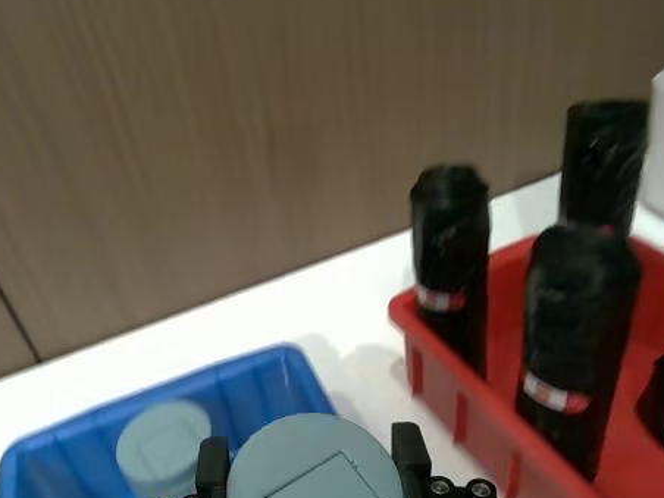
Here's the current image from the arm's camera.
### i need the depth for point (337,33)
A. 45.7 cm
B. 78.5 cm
A

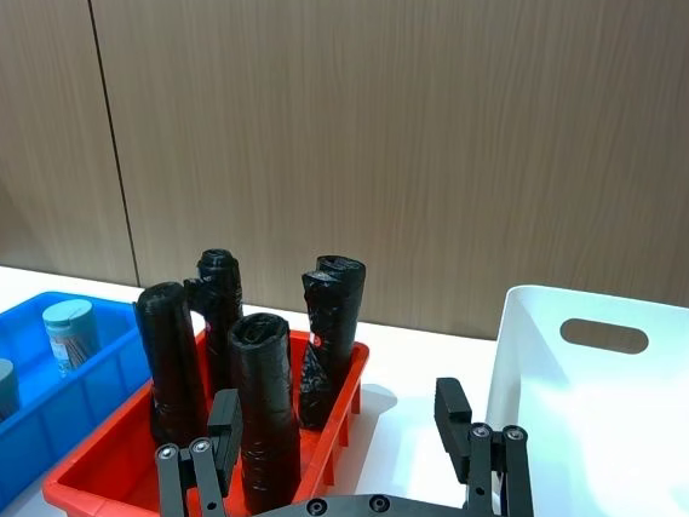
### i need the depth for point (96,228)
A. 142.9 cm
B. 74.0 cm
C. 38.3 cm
B

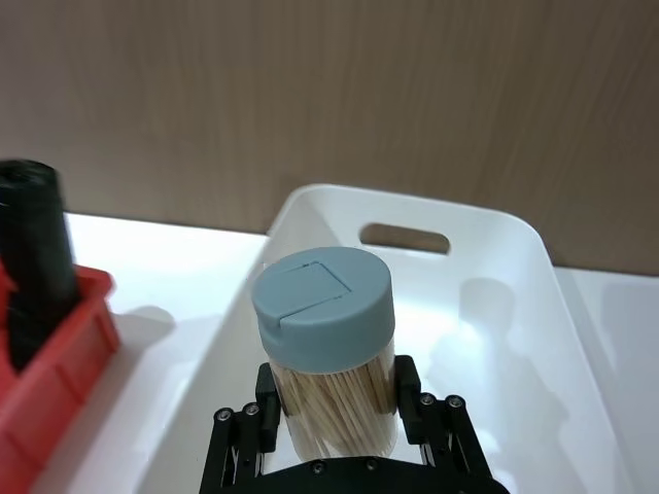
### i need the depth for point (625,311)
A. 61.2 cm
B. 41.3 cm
B

